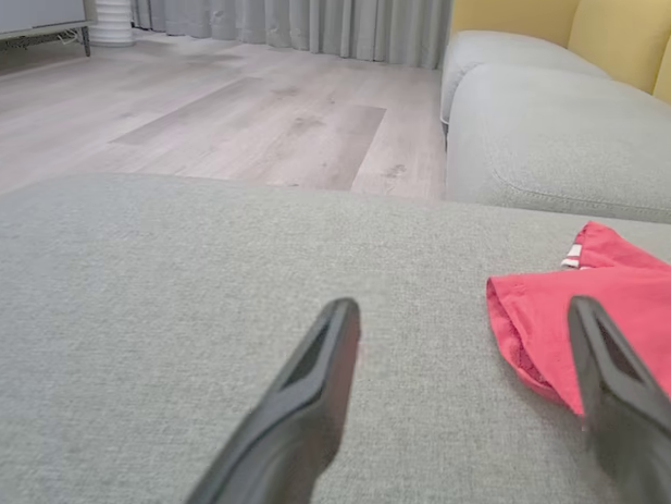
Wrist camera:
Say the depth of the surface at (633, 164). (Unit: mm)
~659mm
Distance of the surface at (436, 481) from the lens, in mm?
~200mm
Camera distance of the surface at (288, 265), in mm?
~340mm
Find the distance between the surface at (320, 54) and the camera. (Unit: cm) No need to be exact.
~356cm
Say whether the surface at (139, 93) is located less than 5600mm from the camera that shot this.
yes
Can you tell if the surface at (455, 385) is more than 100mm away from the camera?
yes
